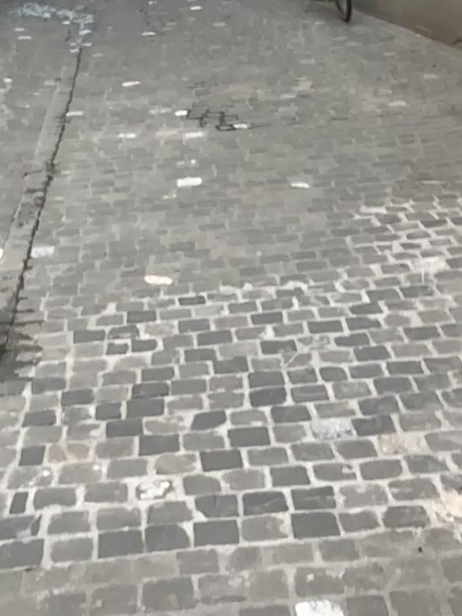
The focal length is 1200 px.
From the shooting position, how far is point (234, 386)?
3304mm

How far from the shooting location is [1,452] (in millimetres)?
3036

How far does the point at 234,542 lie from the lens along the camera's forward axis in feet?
8.59

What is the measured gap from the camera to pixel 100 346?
3594 mm

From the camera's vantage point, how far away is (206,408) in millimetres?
3195

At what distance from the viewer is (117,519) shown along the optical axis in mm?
2724

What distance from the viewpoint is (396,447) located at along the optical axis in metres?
2.95

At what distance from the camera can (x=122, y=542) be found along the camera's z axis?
8.66 ft

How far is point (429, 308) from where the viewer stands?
12.2 ft
